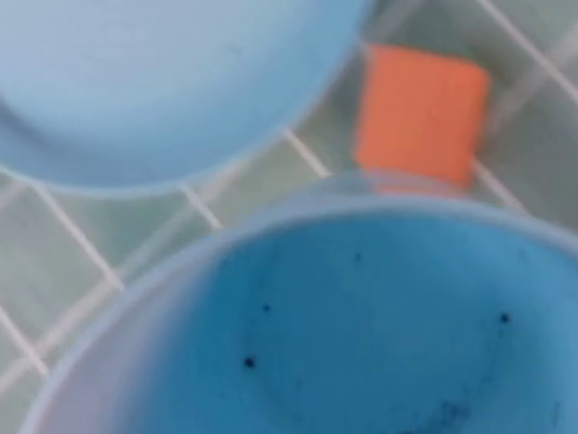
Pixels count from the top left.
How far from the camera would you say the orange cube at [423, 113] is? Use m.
about 0.322 m
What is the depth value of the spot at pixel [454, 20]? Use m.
about 0.361 m
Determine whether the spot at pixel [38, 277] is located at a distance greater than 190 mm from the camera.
yes
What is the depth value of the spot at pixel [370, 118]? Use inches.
about 12.8 in
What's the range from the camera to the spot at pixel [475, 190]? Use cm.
about 35.4 cm
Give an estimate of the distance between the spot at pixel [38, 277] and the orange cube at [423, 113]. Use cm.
about 15.5 cm
